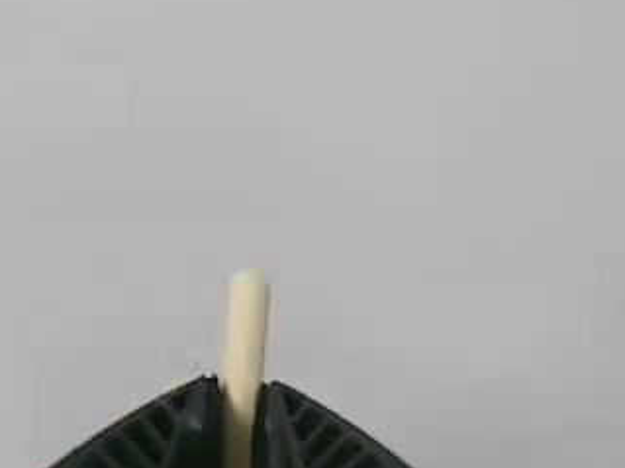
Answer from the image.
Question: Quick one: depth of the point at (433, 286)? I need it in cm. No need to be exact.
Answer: 36

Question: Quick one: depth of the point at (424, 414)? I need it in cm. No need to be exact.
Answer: 37

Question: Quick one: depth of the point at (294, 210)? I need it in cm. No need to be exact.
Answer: 34

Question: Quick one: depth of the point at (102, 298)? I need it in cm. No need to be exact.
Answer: 34

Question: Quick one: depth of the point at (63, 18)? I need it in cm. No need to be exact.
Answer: 32

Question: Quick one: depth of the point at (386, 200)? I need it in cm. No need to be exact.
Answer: 35

